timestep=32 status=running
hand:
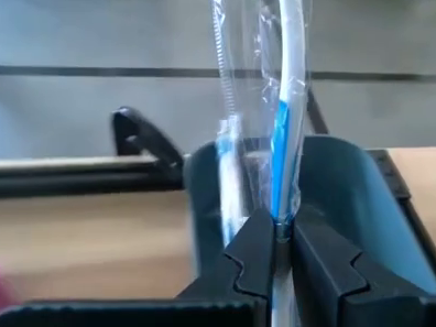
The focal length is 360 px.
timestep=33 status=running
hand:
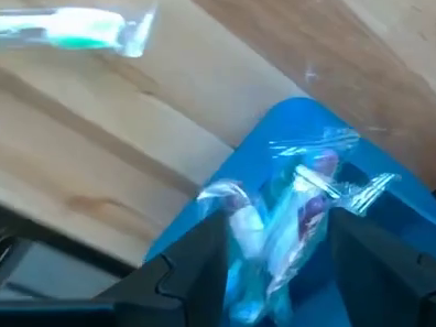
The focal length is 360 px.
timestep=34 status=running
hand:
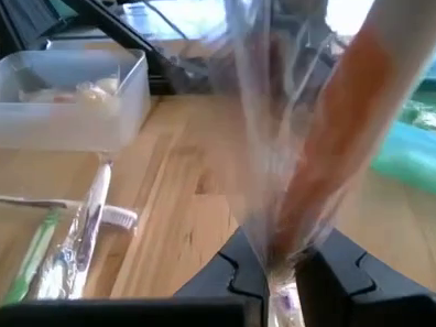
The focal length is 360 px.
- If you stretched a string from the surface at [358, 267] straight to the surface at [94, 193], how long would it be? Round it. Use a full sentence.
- The actual distance between the surface at [358, 267] and the surface at [94, 193] is close to 12 inches.
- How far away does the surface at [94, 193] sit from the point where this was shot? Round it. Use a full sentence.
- From the lens, the surface at [94, 193] is about 13 inches away.
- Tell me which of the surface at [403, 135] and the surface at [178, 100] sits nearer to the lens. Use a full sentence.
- The surface at [403, 135] and the surface at [178, 100] differ in depth, and the closer of them is the surface at [403, 135].
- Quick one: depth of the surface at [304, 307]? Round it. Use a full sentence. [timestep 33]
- The depth of the surface at [304, 307] is 9 inches.
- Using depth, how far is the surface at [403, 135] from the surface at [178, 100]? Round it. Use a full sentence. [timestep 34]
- Between the surface at [403, 135] and the surface at [178, 100], the distance is 11 inches.
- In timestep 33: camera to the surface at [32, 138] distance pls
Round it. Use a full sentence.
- The surface at [32, 138] appears at a camera distance of 8 inches.
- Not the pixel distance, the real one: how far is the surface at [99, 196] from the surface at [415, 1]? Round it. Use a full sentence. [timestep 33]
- The surface at [99, 196] and the surface at [415, 1] sit about 8 inches from each other.
